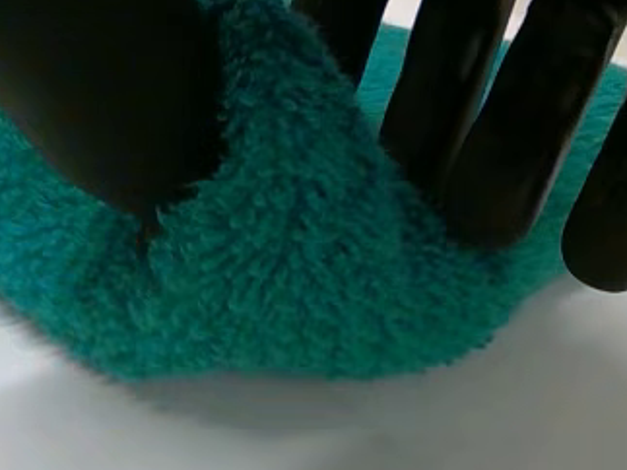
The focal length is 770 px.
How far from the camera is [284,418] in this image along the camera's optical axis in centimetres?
12.4

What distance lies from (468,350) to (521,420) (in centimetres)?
2.0

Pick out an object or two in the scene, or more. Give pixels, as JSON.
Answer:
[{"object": "towel", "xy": [286, 255]}]

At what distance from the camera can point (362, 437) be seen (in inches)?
4.84

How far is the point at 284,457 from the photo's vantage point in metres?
0.117

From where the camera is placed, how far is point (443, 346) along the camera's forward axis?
14.4 cm

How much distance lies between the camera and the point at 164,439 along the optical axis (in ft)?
0.382

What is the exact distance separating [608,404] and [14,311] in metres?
0.108

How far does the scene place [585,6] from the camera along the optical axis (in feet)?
0.396

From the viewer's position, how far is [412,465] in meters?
0.119

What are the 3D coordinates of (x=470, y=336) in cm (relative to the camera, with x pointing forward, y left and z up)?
(14.9, -3.1, -2.0)

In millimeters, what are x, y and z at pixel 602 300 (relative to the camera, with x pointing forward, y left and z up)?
(178, -69, -16)

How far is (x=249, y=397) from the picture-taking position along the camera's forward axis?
4.91 inches
